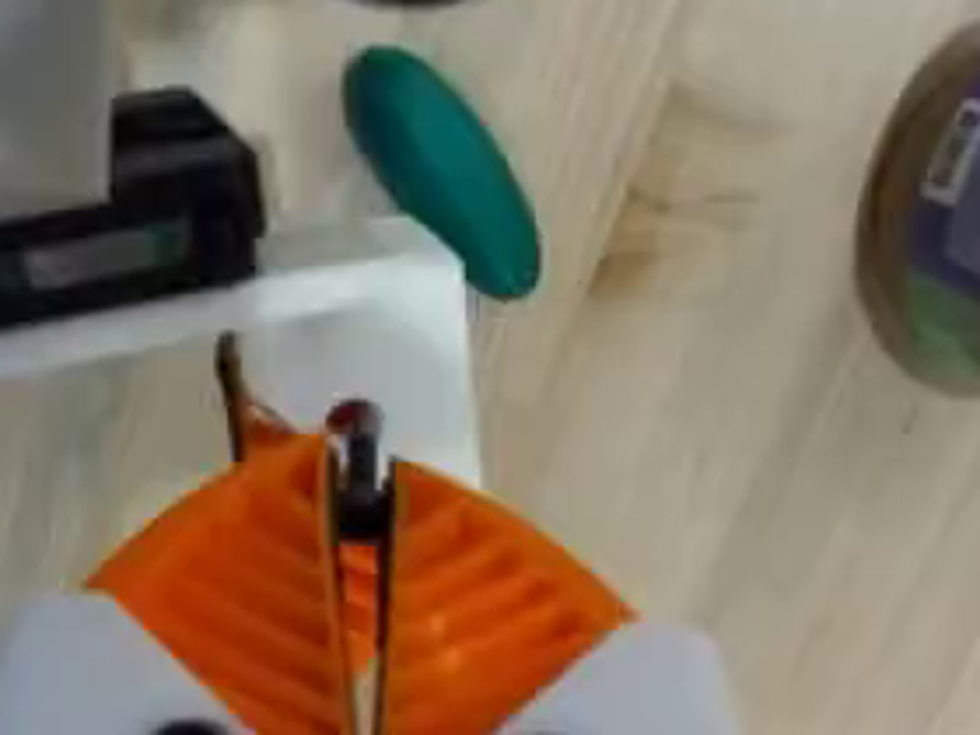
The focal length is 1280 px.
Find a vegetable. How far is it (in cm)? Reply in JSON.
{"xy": [442, 169], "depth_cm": 36.9}
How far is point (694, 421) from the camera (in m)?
0.455
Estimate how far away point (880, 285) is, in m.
0.446
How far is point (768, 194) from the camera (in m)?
0.431
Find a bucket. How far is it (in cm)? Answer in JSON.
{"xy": [978, 204], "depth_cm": 38.4}
